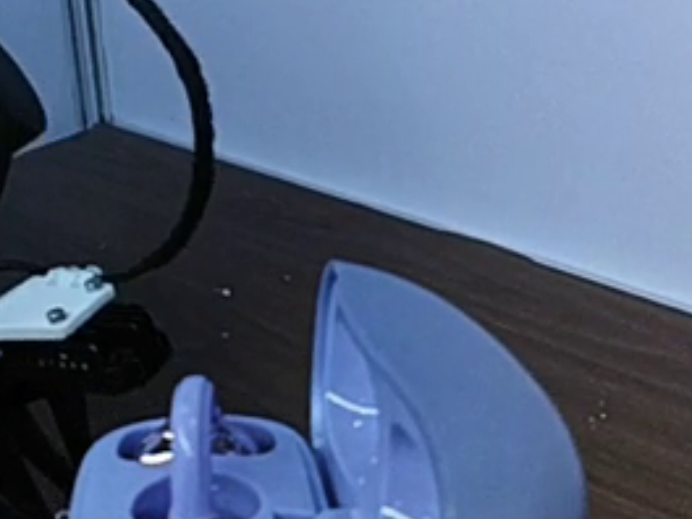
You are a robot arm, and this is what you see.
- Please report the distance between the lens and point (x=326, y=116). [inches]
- Somewhere near 30.7in.
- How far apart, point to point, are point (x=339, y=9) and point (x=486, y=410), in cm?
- It comes to 68.5cm.
